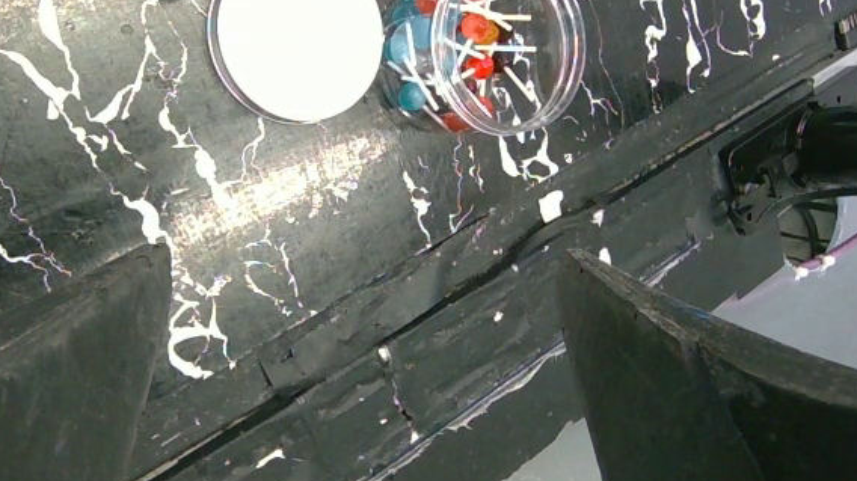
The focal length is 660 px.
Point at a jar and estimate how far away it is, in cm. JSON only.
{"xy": [483, 29], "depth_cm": 32.8}
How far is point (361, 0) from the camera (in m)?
0.314
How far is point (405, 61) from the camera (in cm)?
32.2
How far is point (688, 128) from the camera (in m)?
0.458
